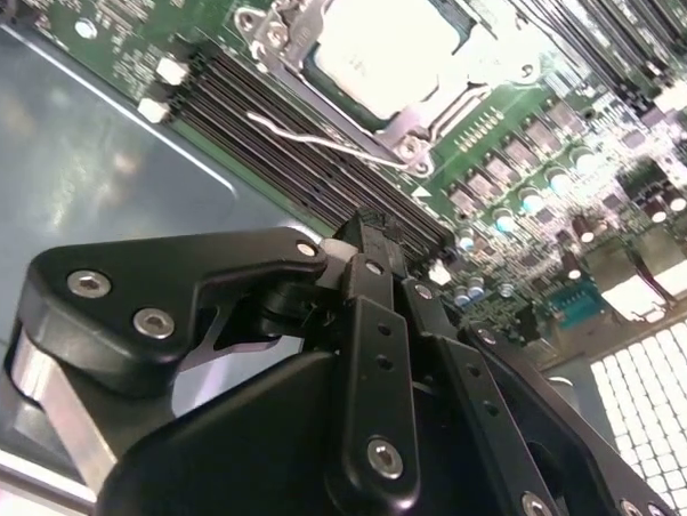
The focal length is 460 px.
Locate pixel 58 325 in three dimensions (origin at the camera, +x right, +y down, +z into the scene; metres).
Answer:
(-0.041, 0.010, 0.065)

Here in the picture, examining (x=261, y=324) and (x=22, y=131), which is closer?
(x=261, y=324)

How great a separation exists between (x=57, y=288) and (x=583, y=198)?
20.4 cm

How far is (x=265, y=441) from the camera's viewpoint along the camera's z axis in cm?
6.4

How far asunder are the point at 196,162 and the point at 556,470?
7.25 inches

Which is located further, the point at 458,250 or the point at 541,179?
the point at 458,250

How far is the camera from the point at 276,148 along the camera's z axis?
8.09 inches

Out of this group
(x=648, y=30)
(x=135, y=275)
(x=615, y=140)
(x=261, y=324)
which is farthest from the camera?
(x=615, y=140)

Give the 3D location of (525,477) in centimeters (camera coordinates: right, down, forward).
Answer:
(2.8, 3.4, 7.0)

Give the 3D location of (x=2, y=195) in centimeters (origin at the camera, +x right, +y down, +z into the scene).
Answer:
(-17.4, -3.2, 22.8)

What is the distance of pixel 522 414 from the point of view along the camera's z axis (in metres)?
0.10

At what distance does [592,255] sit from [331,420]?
192 millimetres

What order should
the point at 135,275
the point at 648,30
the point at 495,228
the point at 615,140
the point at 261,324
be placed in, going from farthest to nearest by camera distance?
the point at 495,228, the point at 615,140, the point at 648,30, the point at 261,324, the point at 135,275

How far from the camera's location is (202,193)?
207 mm

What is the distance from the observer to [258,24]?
17.4cm

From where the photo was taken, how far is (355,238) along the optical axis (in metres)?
0.14

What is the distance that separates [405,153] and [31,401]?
158 mm

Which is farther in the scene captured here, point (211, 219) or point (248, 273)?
point (211, 219)

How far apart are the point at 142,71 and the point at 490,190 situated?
0.16 meters

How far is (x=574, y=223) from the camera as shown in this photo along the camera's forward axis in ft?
0.68

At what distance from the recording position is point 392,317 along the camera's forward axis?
0.10m

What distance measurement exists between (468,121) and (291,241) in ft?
0.37

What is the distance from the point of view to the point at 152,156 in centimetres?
20.3
